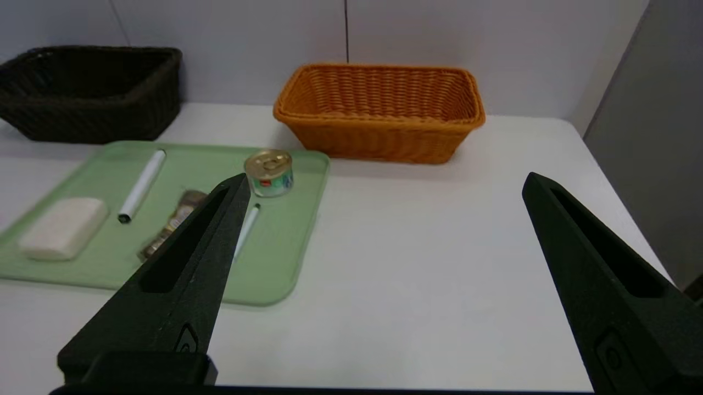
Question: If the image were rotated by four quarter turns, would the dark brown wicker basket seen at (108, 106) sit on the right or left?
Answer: Left

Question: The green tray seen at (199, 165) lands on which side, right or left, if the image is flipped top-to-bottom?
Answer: Left

